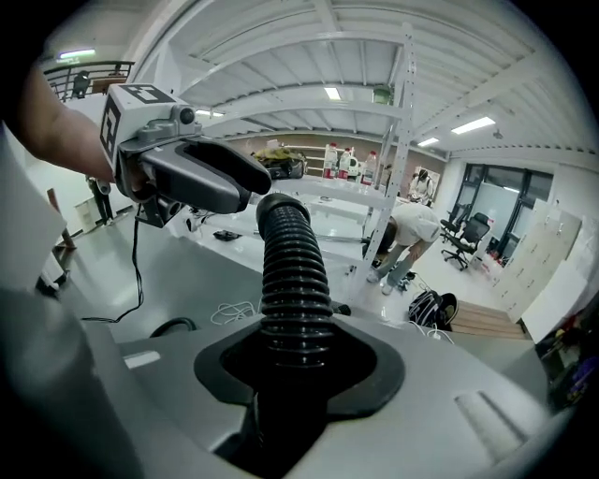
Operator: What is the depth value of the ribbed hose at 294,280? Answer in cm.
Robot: About 8.0 cm.
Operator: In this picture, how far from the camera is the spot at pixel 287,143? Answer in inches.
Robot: About 205.3 in.
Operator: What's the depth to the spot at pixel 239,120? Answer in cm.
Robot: About 74.0 cm.
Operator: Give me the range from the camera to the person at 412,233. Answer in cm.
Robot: About 104.9 cm.
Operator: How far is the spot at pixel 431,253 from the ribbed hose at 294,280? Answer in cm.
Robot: About 347.9 cm.
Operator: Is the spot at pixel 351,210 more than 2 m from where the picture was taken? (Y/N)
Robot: N.
